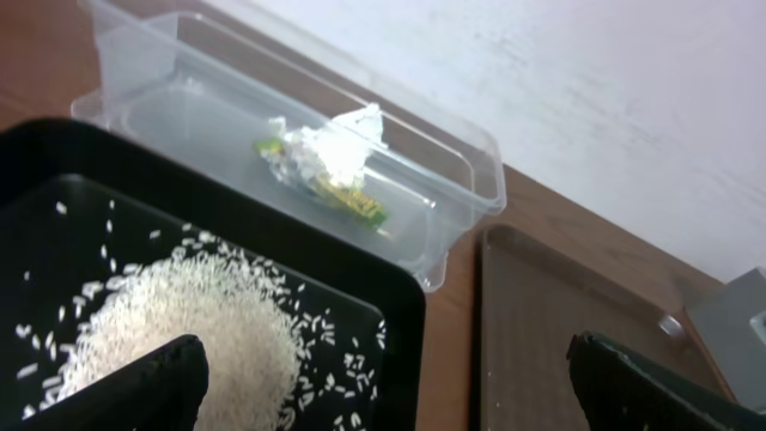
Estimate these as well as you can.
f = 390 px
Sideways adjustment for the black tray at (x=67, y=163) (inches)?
8.2 inches to the left

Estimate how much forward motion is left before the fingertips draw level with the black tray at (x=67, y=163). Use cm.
17.1 centimeters

